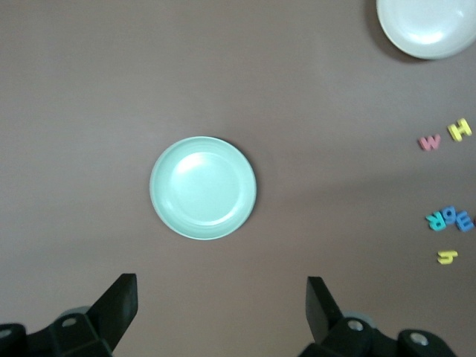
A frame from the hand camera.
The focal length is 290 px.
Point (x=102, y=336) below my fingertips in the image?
Yes.
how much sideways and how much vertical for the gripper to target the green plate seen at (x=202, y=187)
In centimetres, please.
6.4 centimeters left; 1.6 centimeters up.
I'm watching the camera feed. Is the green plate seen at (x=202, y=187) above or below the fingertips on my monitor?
Above.
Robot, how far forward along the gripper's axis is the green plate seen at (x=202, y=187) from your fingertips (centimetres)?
40.6 centimeters.
